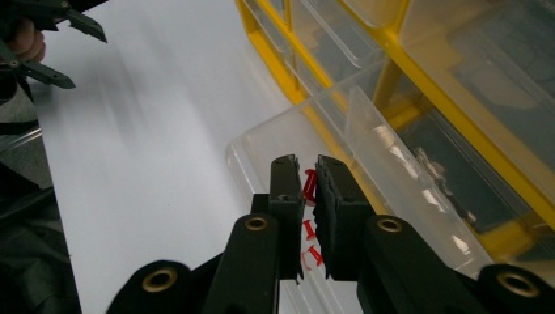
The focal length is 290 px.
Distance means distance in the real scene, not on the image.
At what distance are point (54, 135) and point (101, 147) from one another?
0.082m

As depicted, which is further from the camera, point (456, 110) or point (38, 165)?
point (38, 165)

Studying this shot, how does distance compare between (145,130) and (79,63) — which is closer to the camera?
(145,130)

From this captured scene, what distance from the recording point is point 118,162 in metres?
0.382

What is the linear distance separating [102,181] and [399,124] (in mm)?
364

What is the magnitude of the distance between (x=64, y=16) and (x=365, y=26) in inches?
13.26

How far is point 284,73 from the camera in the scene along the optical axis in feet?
1.224

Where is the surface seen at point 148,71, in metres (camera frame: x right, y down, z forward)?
(-0.199, -0.133, 0.439)

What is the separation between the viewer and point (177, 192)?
35.4 centimetres

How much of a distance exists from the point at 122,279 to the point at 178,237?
7.7 centimetres

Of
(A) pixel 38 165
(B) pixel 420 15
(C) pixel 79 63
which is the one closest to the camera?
(B) pixel 420 15

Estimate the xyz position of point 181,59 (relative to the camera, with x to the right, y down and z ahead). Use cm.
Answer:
(-14.9, -15.1, 43.9)

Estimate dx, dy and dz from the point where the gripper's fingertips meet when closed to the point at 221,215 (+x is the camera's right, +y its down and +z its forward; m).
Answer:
(-0.074, 0.063, 0.224)

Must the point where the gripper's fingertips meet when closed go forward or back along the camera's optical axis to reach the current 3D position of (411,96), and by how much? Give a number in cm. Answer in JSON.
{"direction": "forward", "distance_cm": 10.5}

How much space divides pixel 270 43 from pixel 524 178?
332mm

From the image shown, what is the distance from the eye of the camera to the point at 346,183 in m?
0.085

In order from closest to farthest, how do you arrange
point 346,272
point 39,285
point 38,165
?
1. point 346,272
2. point 39,285
3. point 38,165

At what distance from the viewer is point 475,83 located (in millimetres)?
117

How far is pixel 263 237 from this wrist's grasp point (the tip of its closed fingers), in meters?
0.050

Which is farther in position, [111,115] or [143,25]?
[143,25]

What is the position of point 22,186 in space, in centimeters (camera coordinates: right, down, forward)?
(-51.8, 6.1, 57.5)

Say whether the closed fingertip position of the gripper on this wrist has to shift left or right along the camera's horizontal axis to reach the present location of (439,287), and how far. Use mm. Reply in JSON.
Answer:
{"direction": "right", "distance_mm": 20}

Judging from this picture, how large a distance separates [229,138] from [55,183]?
24.2 cm

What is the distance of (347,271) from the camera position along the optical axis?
78 millimetres

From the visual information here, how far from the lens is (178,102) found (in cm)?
40.9

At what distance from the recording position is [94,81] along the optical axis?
1.455 feet

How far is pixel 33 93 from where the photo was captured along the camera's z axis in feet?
1.458
